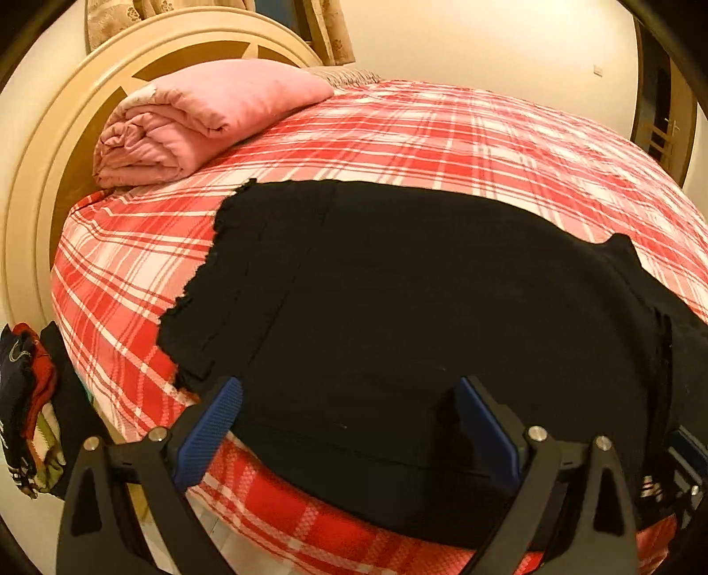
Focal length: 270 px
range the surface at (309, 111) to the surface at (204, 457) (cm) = 69.6
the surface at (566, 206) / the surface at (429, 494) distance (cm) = 30.9
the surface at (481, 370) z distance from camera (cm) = 11.6
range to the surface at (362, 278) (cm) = 14.2
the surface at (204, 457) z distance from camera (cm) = 7.1
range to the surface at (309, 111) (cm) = 53.7
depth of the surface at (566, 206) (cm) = 21.4
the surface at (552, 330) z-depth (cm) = 11.9
